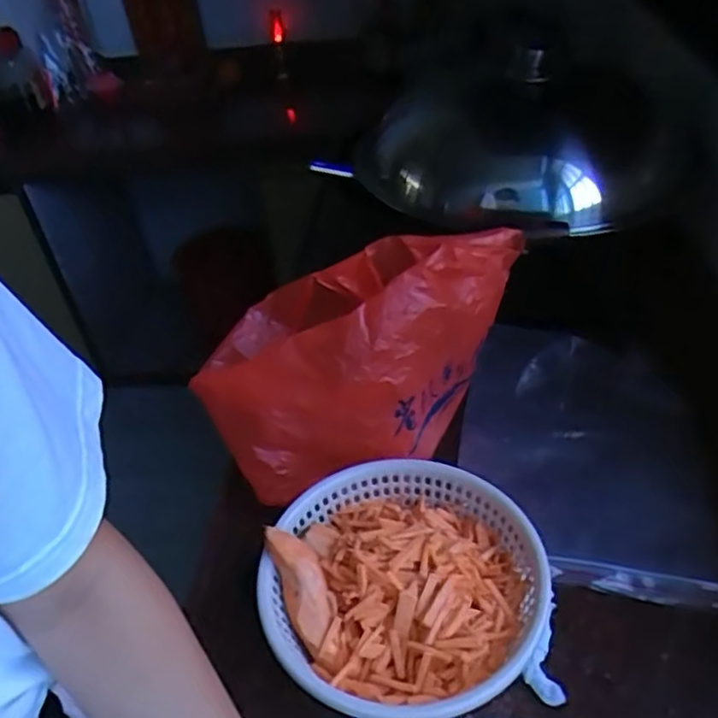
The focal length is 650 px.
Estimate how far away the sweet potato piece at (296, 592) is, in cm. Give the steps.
Opposite edges: (274, 527), (316, 656)
Physical size ≈ 10.7 cm
Apparent size = √((316 - 274)² + (656 - 527)²) = 136 px
Depth = focal length × physical size / apparent size = 650 × 10.7 / 136 = 51.1 cm
